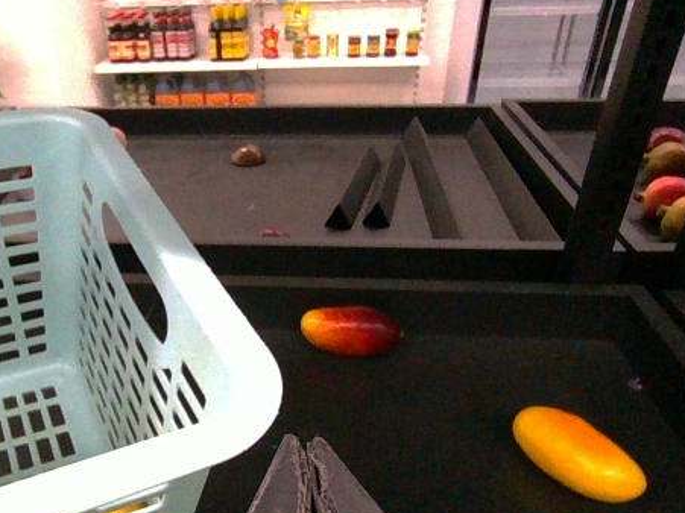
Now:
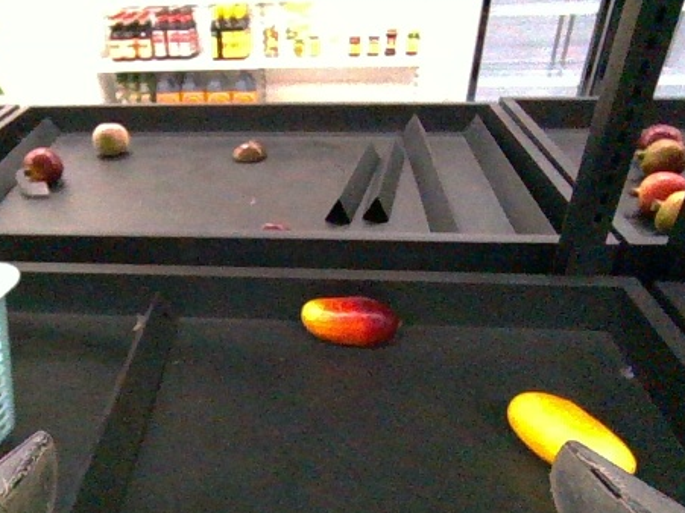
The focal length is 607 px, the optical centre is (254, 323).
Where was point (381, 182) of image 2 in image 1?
[382, 187]
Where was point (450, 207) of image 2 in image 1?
[452, 211]
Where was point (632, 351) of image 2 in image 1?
[640, 362]
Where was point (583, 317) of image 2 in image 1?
[590, 327]
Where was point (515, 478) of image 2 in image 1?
[521, 496]
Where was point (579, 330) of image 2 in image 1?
[585, 339]
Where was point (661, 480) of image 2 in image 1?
[671, 497]
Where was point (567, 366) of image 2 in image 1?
[573, 377]
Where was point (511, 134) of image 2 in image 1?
[513, 136]
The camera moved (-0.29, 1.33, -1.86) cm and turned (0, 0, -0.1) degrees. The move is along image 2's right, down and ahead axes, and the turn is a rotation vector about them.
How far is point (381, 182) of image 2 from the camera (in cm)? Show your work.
Same point in image 1: (382, 187)
Lens distortion: small
With the camera's turn undone = (382, 187) rotated by (0, 0, 0.1) degrees = (382, 187)
Parallax in y = 187 - 182 = 5 px, too small to triangulate
Depth: about 120.6 cm
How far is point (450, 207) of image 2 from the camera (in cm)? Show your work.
Same point in image 1: (452, 211)
Lens distortion: small
With the camera's turn undone = (452, 211) rotated by (0, 0, 0.1) degrees = (452, 211)
Parallax in y = 211 - 207 = 4 px, too small to triangulate
Depth: about 106.8 cm
